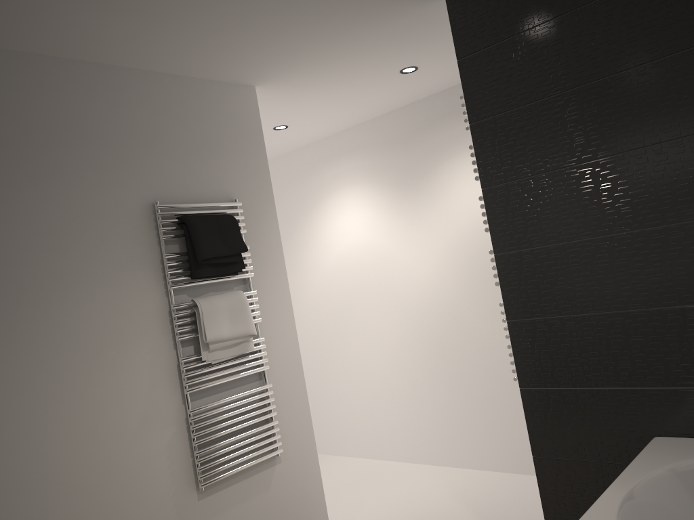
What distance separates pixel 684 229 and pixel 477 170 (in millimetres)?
849

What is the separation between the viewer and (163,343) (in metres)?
2.62

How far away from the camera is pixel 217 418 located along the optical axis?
2.71 metres

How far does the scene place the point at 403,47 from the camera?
3077mm

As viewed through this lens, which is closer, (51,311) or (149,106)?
(51,311)

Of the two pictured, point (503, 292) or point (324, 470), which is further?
point (324, 470)

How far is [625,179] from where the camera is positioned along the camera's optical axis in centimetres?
214

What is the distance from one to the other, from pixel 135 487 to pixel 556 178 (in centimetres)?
207

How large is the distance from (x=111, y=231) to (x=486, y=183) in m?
1.59

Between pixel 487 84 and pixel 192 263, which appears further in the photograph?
pixel 192 263

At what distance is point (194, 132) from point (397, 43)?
1101 mm

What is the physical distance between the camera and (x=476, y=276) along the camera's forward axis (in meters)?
3.92

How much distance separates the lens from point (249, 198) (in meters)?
3.11

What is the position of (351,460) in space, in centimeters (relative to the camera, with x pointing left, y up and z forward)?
(-3, -173, 472)

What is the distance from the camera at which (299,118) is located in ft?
13.3

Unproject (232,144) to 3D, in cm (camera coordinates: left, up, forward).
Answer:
(59, 49, 309)

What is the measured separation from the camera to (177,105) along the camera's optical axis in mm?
2886

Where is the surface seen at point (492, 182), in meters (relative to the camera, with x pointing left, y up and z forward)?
(-0.60, 0.24, 2.49)

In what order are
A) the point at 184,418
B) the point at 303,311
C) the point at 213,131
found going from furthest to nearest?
the point at 303,311
the point at 213,131
the point at 184,418

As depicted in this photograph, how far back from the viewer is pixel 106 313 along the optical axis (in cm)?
246

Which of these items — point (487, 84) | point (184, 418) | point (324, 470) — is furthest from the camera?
point (324, 470)

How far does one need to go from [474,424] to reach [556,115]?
2427 mm

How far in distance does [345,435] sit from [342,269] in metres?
1.34
